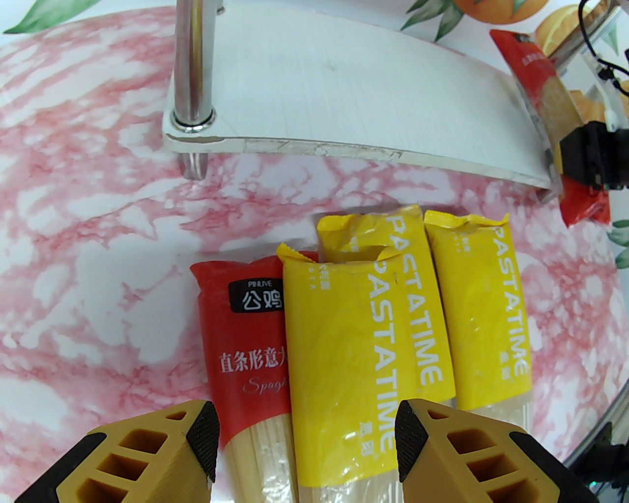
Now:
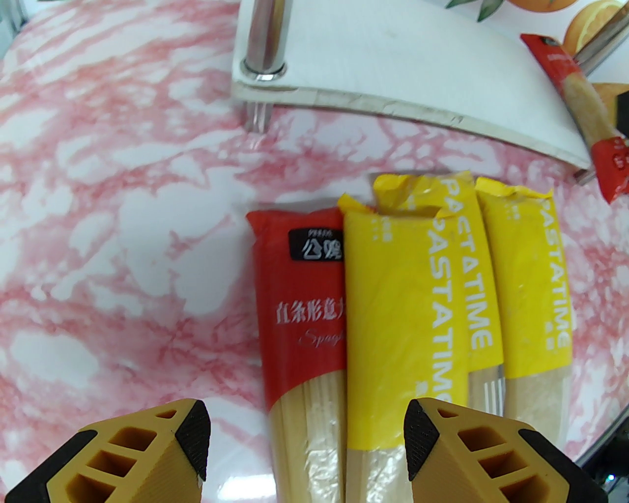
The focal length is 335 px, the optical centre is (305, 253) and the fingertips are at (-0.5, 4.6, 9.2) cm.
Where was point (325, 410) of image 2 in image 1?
[273, 451]
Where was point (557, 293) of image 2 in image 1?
[512, 321]
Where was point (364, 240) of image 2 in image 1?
[302, 290]
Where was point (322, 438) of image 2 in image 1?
[273, 476]
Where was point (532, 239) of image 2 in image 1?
[484, 271]
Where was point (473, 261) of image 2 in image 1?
[420, 298]
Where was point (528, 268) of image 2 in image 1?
[480, 300]
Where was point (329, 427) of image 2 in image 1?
[279, 466]
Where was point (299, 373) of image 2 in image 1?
[245, 418]
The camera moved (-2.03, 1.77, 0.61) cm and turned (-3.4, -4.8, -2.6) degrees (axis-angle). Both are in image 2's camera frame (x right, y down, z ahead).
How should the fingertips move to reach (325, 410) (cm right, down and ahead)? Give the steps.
Same point in image 1: (273, 451)
Lens distortion: too large to triangulate
Estimated depth ≈ 17.0 cm
Right of the camera ≈ 1.1 cm
Down from the camera ≈ 8.7 cm
From the fingertips = (right, down, depth) − fingertips = (1.1, 8.7, 17.0) − (-0.5, 4.6, 9.2) = (1.6, 4.1, 7.8) cm
Between the fingers? no
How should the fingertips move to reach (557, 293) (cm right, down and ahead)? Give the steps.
Same point in image 1: (512, 321)
Lens distortion: too large to triangulate
Estimated depth ≈ 20.2 cm
Right of the camera ≈ 20.0 cm
Down from the camera ≈ 3.1 cm
From the fingertips = (right, down, depth) − fingertips = (20.0, 3.1, 20.2) − (-0.5, 4.6, 9.2) = (20.5, -1.5, 11.0) cm
Between the fingers? no
